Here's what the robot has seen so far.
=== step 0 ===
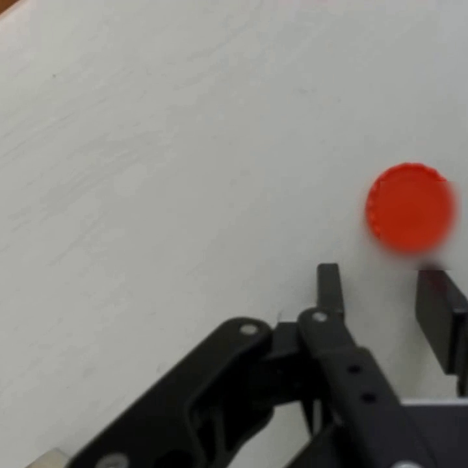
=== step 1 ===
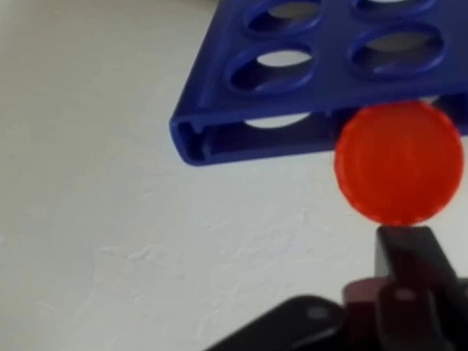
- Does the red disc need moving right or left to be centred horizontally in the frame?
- Left.
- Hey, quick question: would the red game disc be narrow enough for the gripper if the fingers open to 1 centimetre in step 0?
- No.
